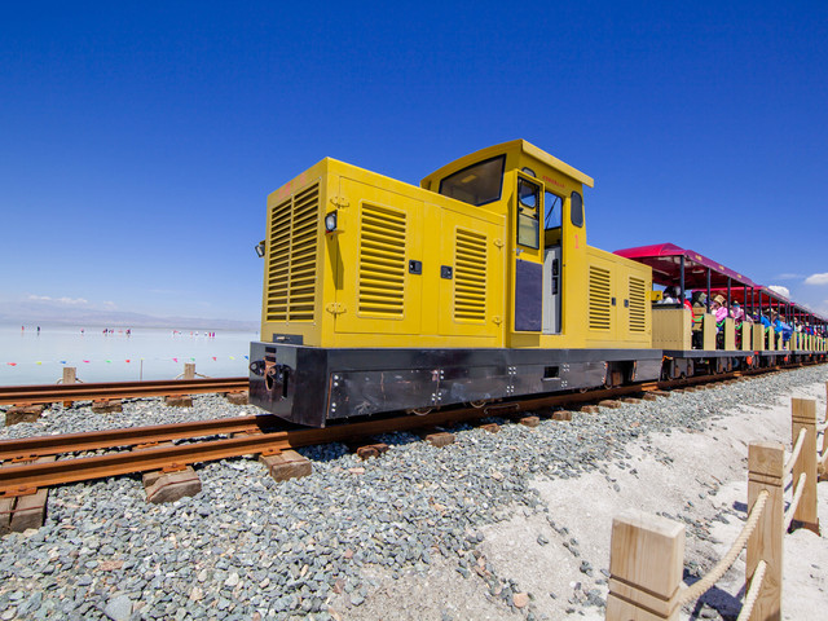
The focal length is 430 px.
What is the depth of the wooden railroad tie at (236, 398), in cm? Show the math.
Opposite edges: (226, 398), (248, 396)
True size ~ 31.5 cm
Apparent size = sqrt((248 - 226)**2 + (398 - 396)**2) = 22 px
Distance = focal length * true size / apparent size = 430 * 31.5 / 22 = 615.7 cm
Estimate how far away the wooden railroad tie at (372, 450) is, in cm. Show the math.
Opposite edges: (356, 454), (388, 448)
True size ~ 29.8 cm
Apparent size = sqrt((388 - 356)**2 + (454 - 448)**2) = 33 px
Distance = focal length * true size / apparent size = 430 * 29.8 / 33 = 388.3 cm
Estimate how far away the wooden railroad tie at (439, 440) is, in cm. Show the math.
Opposite edges: (424, 438), (455, 439)
True size ~ 31.3 cm
Apparent size = sqrt((455 - 424)**2 + (439 - 438)**2) = 31 px
Distance = focal length * true size / apparent size = 430 * 31.3 / 31 = 434.2 cm
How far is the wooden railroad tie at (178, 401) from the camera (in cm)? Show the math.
Opposite edges: (164, 401), (192, 401)
True size ~ 37.2 cm
Apparent size = 192 - 164 = 28 px
Distance = focal length * true size / apparent size = 430 * 37.2 / 28 = 571.3 cm
